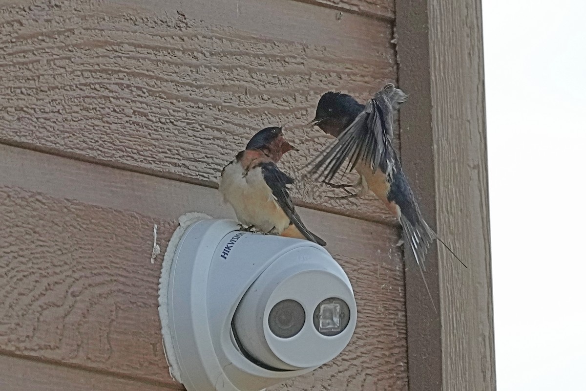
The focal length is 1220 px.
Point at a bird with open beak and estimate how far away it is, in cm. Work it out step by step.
Position in the image: (371, 158)
Edge pixels: (334, 93), (464, 265)
Size in pixels = sqrt((464 - 334)^2 + (265 - 93)^2) = 216 px
Real size: about 14.8 cm
Distance = focal length * real size / size in pixels = 1220 * 14.8 / 216 = 83.6 cm
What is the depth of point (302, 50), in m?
0.876
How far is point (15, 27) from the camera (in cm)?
76.0
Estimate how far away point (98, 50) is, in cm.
78.9
